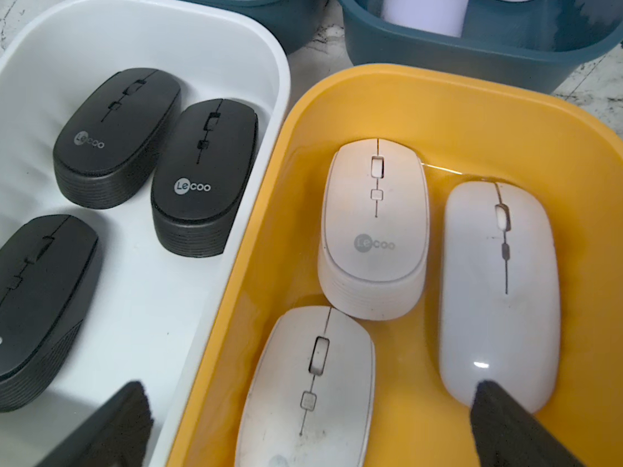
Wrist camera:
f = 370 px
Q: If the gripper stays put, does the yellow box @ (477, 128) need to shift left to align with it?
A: yes
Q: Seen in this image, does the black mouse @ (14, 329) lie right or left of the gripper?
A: left
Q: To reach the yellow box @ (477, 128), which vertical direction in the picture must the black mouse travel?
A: up
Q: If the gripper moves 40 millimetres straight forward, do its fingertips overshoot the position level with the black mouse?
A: no
